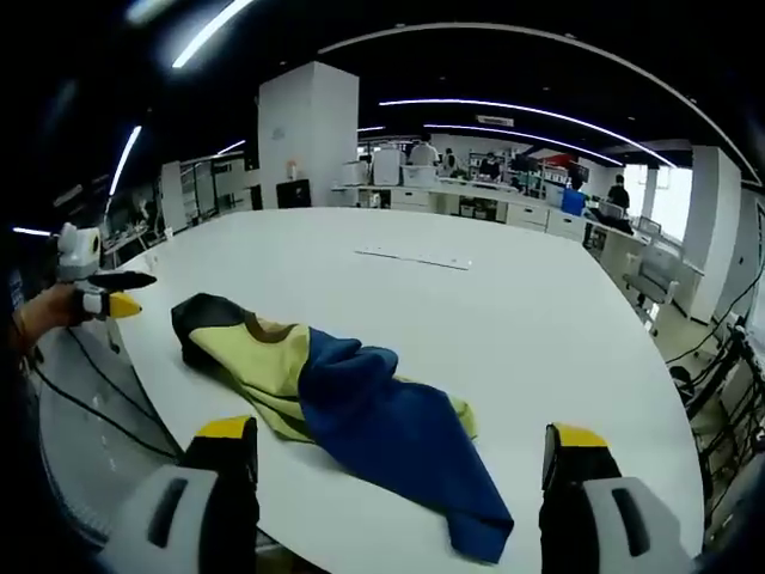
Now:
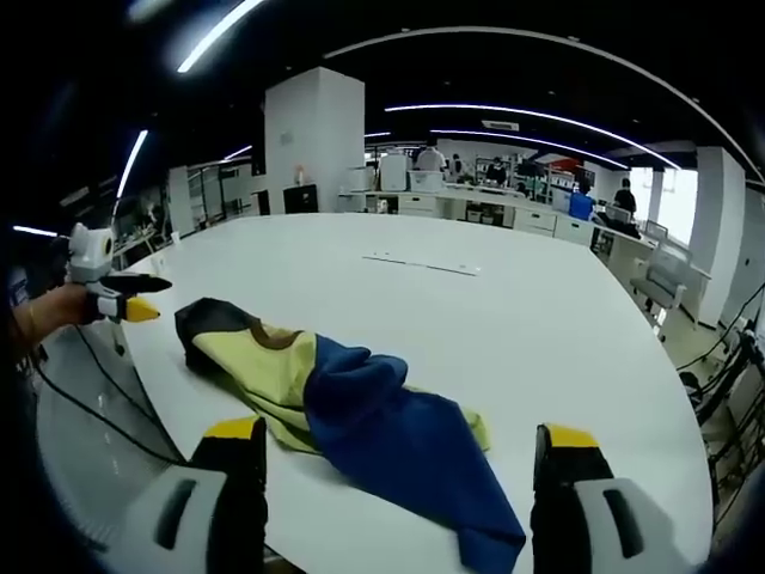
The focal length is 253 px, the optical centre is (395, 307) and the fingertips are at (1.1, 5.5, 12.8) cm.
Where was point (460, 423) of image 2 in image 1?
[449, 412]
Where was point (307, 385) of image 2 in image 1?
[301, 377]
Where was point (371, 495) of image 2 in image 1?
[364, 481]
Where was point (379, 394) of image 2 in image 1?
[370, 384]
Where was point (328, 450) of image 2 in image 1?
[322, 438]
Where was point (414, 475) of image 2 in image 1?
[405, 461]
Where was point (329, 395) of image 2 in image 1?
[323, 386]
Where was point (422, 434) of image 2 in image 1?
[413, 423]
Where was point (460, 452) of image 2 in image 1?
[449, 440]
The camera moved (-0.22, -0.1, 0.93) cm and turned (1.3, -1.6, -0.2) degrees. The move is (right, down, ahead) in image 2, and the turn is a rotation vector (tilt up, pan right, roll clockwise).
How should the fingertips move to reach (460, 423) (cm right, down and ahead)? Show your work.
In image 1: (449, 412)
Lens distortion: small
With the camera's turn undone = (449, 412) rotated by (-1.3, 1.6, 0.2) degrees = (457, 420)
Shift in x = 457 − 460 = -3 px, too small to triangulate
Depth by eye ≈ 20.2 cm
Right of the camera ≈ 5.8 cm
Down from the camera ≈ 10.3 cm
Offset = (right, down, depth) − fingertips = (5.8, 10.3, 20.2) − (1.1, 5.5, 12.8) = (4.7, 4.8, 7.4) cm
Between the fingers? no
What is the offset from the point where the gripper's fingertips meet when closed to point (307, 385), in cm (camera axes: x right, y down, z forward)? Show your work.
In image 1: (301, 377)
Lens distortion: small
With the camera's turn undone = (301, 377) rotated by (-1.3, 1.6, 0.2) degrees = (308, 382)
Shift in y = 382 − 385 = -3 px, too small to triangulate
Depth by eye ≈ 19.5 cm
Right of the camera ≈ -7.3 cm
Down from the camera ≈ 6.5 cm
Offset = (right, down, depth) − fingertips = (-7.3, 6.5, 19.5) − (1.1, 5.5, 12.8) = (-8.4, 1.0, 6.7) cm
Between the fingers? no
